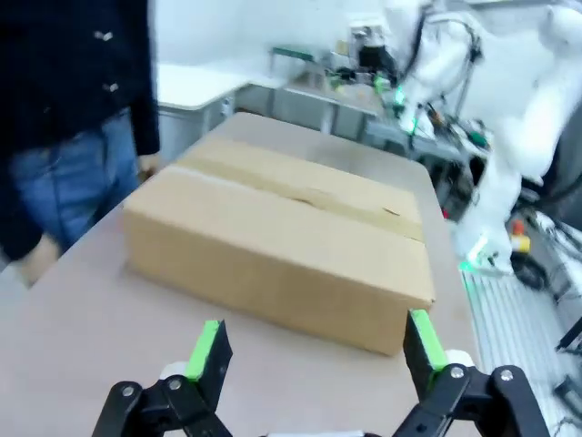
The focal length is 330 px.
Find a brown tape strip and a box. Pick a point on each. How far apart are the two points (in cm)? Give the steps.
Brown tape strip: at (383, 218), depth ≈ 42.2 cm
Box: at (306, 246), depth ≈ 34.4 cm
Gap across the image ≈ 11.0 cm
Depth gap = 42.2 - 34.4 = 7.8 cm
Distance = √(gap across the image² + depth gap²) = √(11.0² + 7.8²) = 13.5 cm
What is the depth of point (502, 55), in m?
2.415
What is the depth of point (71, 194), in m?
0.478
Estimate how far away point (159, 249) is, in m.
0.357
